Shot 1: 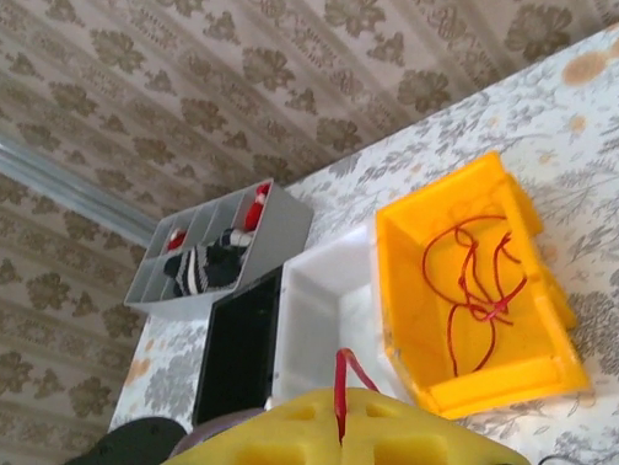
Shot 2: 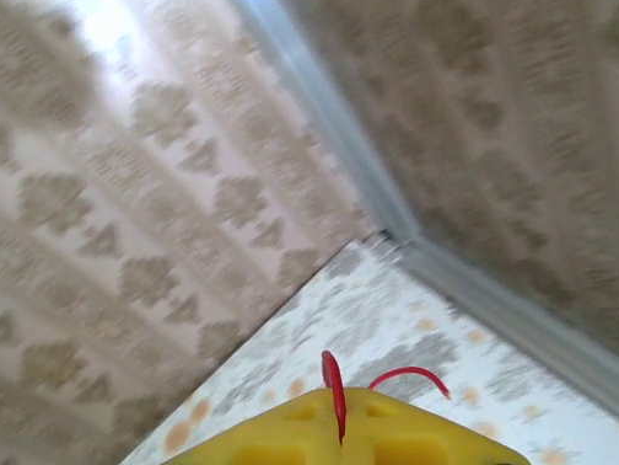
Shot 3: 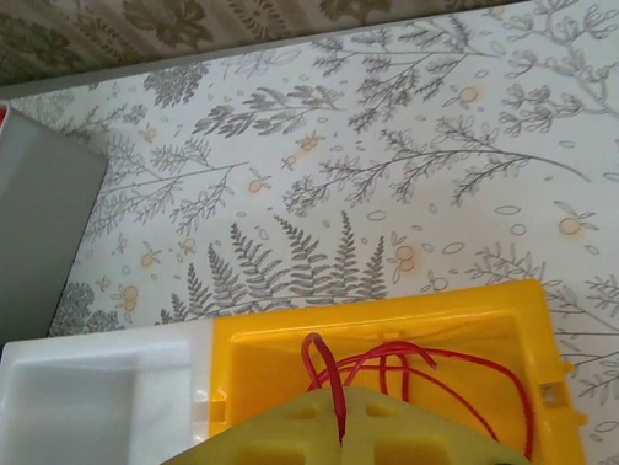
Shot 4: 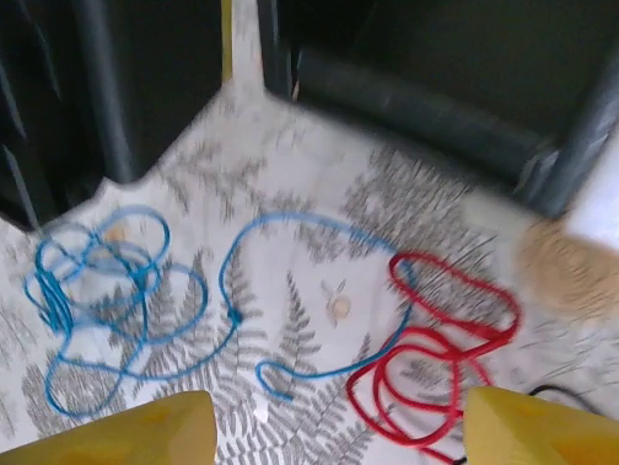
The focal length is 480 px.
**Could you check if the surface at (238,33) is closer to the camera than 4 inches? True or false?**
false

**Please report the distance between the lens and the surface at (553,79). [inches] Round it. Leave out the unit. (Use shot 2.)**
10

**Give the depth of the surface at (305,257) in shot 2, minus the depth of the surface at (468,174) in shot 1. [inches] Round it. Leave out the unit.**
11

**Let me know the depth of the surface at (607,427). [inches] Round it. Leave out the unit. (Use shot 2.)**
14

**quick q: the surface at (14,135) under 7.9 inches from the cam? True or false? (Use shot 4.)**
true

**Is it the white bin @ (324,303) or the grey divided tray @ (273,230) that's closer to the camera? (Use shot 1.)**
white bin

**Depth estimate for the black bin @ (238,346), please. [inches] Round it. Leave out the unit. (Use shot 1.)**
22

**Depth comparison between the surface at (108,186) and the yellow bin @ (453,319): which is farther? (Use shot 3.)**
surface at (108,186)

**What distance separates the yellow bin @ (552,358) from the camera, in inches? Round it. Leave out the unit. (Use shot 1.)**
12

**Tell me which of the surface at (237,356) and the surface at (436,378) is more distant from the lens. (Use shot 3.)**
surface at (436,378)

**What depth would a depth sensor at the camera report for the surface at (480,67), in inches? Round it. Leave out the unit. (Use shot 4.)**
7

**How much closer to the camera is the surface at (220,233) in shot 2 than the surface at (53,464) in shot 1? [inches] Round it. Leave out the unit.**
8

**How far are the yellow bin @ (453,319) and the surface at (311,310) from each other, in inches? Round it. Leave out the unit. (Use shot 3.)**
2

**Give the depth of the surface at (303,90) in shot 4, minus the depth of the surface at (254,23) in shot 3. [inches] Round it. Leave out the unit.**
-6

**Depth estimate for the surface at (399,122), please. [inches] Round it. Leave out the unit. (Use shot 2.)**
18

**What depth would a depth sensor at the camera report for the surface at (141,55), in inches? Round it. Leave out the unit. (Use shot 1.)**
24

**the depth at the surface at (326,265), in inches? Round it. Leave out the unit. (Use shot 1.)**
19

